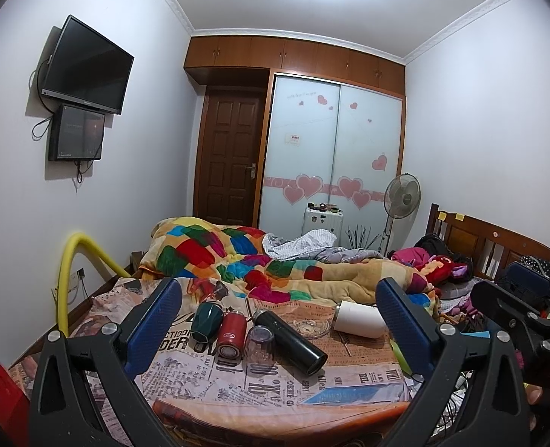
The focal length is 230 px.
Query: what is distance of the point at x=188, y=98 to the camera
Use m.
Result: 2.408
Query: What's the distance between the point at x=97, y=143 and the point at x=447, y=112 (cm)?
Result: 257.9
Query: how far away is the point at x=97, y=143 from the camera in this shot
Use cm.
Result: 101.3
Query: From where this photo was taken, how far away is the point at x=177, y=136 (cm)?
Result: 238.8
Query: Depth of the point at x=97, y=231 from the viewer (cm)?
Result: 121.9
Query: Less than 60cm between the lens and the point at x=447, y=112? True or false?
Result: False
